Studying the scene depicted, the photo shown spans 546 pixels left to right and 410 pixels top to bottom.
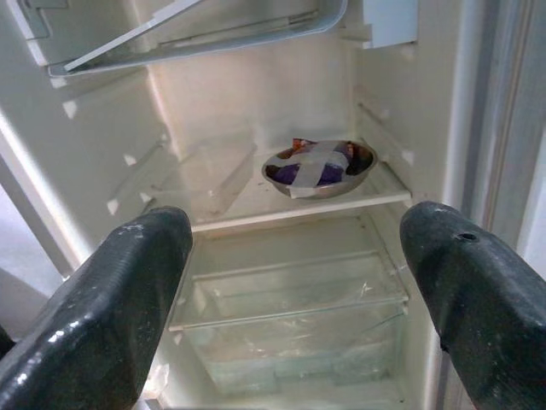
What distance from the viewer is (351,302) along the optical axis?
20.61 inches

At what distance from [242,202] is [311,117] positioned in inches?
9.19

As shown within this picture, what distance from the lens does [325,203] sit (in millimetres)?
436

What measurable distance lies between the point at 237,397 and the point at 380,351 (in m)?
0.274

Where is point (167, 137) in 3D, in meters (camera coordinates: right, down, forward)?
(-0.198, -0.123, 0.635)

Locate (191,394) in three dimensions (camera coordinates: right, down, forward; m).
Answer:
(-0.140, 0.313, 0.572)

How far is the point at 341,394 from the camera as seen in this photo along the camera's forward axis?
0.624 meters

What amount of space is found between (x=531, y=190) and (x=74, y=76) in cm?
46.8

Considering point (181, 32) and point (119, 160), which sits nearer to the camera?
point (119, 160)

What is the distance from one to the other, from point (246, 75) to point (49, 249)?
15.82 inches

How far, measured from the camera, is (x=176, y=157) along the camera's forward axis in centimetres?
65.3

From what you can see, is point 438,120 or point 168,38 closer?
point 438,120

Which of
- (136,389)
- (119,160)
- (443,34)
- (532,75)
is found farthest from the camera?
(119,160)

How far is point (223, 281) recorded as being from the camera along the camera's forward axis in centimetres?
65.9

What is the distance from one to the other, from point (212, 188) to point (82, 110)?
182mm

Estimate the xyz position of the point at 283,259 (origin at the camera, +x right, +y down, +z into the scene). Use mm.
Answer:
(14, 102, 649)

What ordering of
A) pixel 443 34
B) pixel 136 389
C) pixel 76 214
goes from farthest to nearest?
pixel 76 214
pixel 443 34
pixel 136 389

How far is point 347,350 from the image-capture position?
600mm

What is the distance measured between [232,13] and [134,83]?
192 mm

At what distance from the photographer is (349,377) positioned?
63.3 cm

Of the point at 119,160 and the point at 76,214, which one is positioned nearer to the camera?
the point at 76,214

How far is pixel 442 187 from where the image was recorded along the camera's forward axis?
0.345 m

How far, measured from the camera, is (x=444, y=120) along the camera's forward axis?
0.317 m
